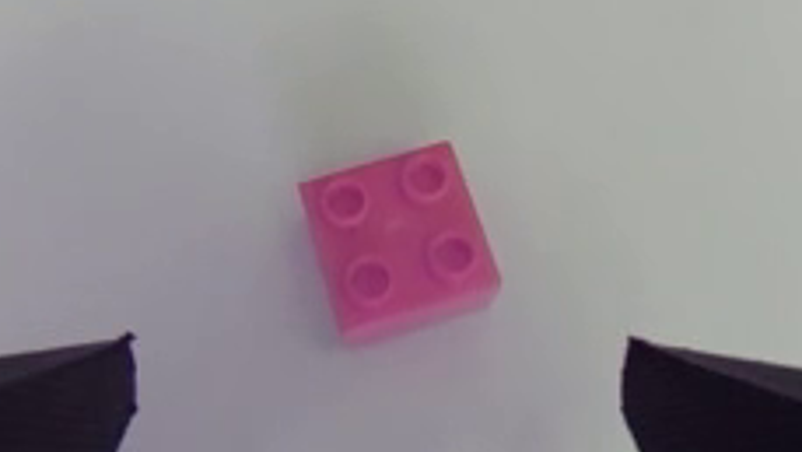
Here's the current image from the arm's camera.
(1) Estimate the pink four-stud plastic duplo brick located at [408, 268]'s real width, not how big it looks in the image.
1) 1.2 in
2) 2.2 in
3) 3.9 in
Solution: 1)
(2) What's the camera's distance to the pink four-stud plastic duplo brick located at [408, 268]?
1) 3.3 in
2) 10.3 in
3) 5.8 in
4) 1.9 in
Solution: 3)
